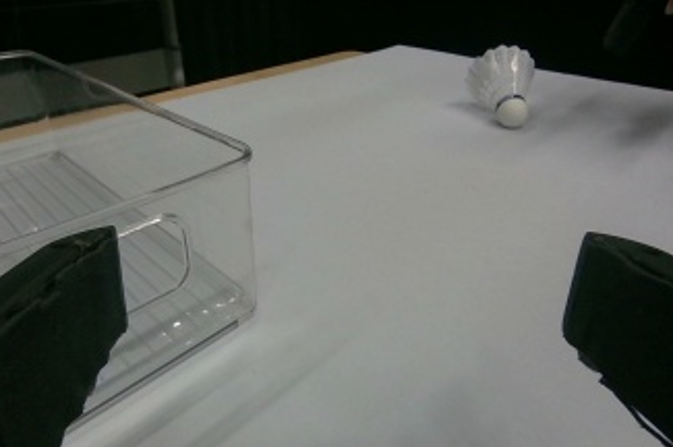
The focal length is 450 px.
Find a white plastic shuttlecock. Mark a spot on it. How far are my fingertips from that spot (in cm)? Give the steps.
Where the fingertips would meet: at (340, 259), depth: about 11.4 cm
White plastic shuttlecock: at (502, 69), depth: about 41.7 cm
Forward = object depth - fingertip depth = 41.7 - 11.4 = 30.3 cm
Right of the fingertips: about 17.7 cm
Down from the fingertips: about -15.8 cm
Distance = sqrt(forward^2 + right^2 + down^2) = sqrt(30.3^2 + 17.7^2 + (-15.8)^2) = 38.5 cm
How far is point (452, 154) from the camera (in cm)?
35.7
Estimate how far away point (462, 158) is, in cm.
34.9
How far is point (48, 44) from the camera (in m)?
1.495
